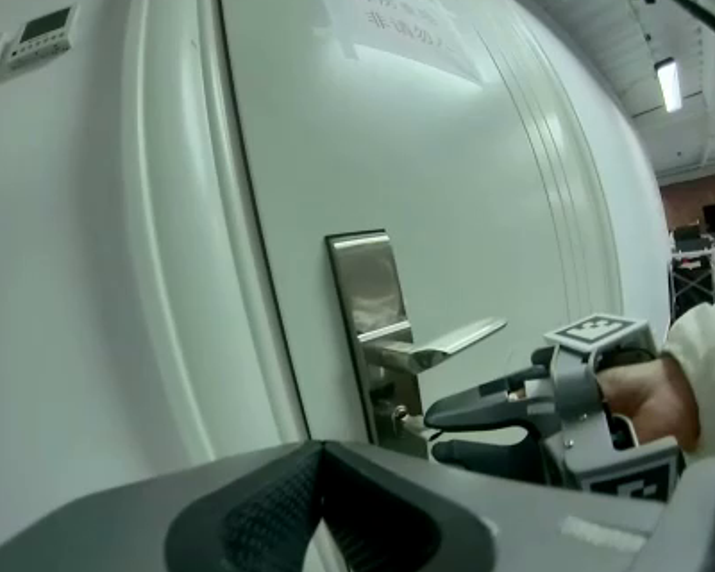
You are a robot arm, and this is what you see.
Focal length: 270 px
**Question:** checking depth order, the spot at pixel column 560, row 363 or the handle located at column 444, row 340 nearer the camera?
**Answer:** The spot at pixel column 560, row 363.

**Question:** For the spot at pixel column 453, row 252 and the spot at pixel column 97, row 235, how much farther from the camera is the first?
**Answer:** 16.9 centimeters.

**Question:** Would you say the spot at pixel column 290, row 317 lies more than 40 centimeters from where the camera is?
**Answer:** Nope.

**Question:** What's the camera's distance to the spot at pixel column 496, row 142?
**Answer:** 41.8 centimeters.

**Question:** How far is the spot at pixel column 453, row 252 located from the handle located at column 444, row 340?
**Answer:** 13.4 centimeters.

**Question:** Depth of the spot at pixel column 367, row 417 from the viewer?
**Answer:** 25.2 centimeters.

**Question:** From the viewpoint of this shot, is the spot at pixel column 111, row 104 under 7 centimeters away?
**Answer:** Nope.

